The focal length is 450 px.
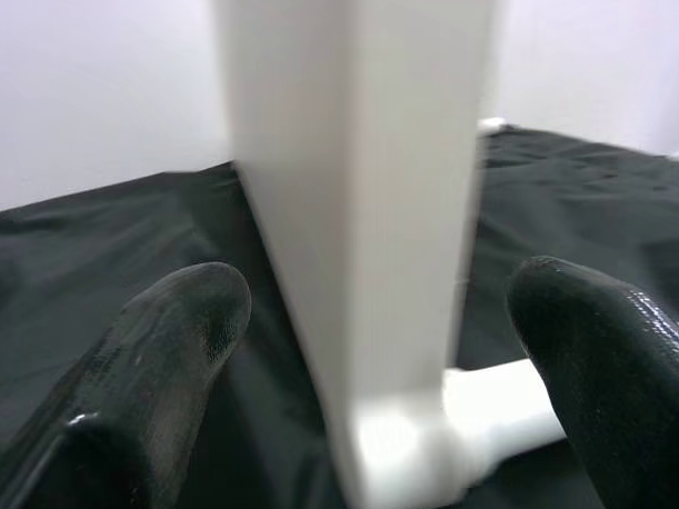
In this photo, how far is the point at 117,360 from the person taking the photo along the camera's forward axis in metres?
0.062

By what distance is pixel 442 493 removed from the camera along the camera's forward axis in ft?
0.554

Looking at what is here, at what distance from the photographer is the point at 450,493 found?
170mm

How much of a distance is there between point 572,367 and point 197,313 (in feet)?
0.214

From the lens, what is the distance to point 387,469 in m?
0.166

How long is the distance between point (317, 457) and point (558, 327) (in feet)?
0.484

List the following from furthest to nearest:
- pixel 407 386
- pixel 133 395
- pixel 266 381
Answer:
pixel 266 381, pixel 407 386, pixel 133 395

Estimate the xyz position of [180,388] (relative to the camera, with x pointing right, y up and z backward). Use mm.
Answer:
(-24, -20, -69)

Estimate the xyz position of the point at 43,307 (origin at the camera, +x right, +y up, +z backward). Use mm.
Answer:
(-215, -38, -326)

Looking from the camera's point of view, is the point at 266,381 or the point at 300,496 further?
the point at 266,381

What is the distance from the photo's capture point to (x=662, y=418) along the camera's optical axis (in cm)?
5.9

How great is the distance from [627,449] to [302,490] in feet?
0.489

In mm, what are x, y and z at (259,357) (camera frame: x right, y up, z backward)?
(-47, -60, -265)

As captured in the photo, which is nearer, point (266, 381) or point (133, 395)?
point (133, 395)

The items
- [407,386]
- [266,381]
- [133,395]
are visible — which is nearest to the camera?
[133,395]

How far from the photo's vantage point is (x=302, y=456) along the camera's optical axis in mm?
200

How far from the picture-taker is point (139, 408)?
0.194 ft

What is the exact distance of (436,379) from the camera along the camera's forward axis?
6.65 inches

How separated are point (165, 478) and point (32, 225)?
1.594 ft

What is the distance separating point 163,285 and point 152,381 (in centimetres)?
2.3

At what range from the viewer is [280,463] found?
0.648 feet

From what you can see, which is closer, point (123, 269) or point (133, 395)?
point (133, 395)
